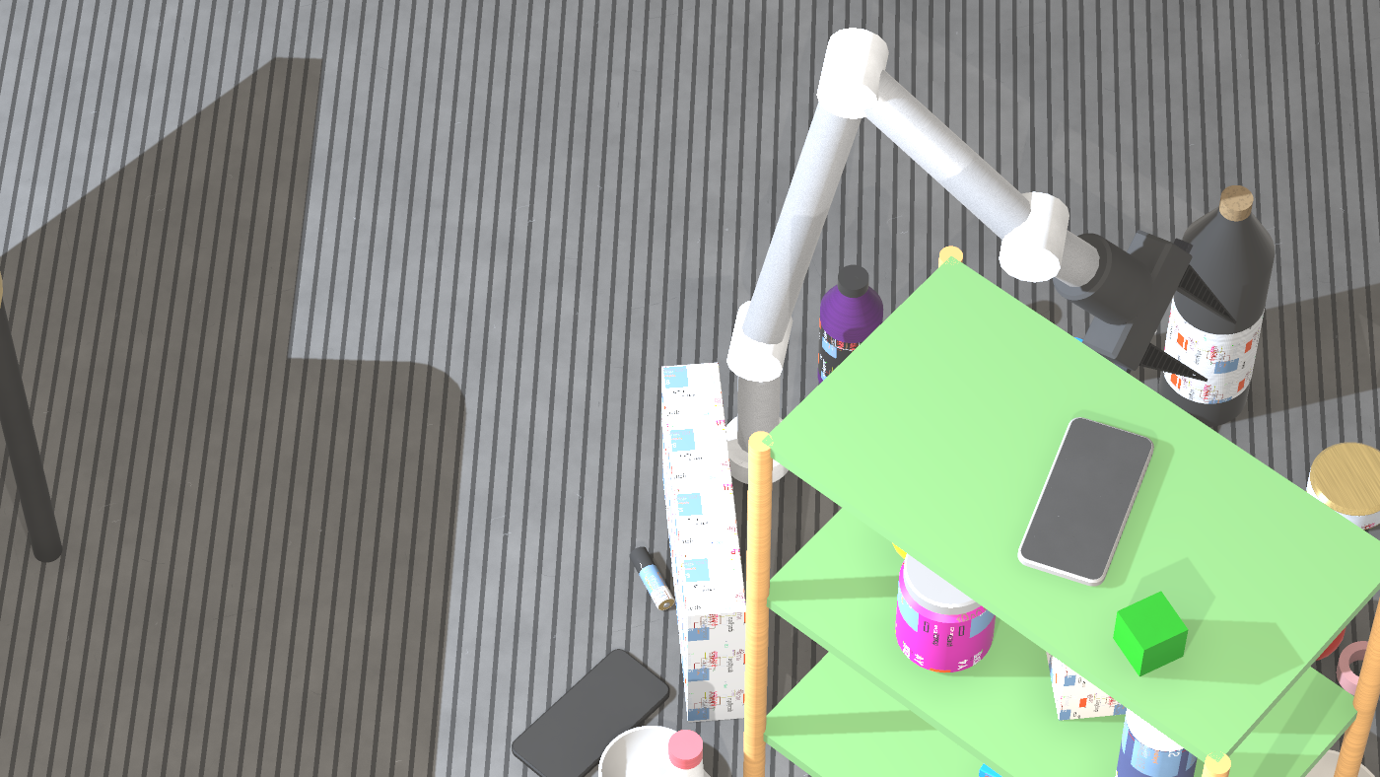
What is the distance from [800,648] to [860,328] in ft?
1.04

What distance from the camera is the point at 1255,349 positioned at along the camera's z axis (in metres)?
3.92

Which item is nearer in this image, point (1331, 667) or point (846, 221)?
point (1331, 667)

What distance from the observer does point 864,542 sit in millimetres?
3375

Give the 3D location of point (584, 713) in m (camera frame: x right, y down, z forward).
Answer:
(-0.099, 0.303, 3.797)

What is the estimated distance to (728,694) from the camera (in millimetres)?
3765

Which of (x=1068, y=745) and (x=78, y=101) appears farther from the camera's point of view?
(x=78, y=101)

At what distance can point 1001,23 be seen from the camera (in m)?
4.29

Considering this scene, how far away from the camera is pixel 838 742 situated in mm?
3519

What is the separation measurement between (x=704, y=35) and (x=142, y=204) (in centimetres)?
61.6

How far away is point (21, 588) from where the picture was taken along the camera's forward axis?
388.7cm

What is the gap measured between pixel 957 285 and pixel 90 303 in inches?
45.77

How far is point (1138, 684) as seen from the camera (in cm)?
304.0

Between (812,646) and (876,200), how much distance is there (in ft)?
1.76

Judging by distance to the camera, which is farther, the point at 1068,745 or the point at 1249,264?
the point at 1249,264

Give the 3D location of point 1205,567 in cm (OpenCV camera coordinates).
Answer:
(39.3, 13.6, 309.9)

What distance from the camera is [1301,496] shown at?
3.14 m

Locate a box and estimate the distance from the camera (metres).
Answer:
(704, 542), 3.689 metres
